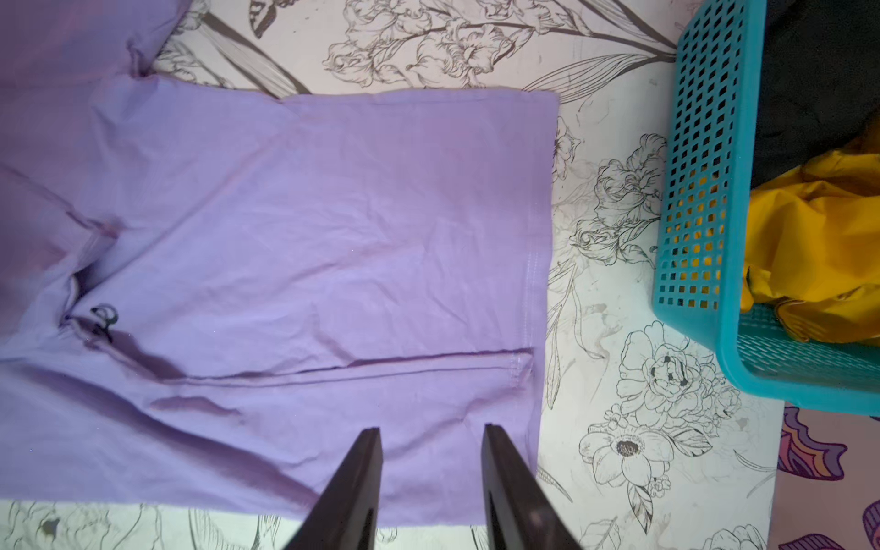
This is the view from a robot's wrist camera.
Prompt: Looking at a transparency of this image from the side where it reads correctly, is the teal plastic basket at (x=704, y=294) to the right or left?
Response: right

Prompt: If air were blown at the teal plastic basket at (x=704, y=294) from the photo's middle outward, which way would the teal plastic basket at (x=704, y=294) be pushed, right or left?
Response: right

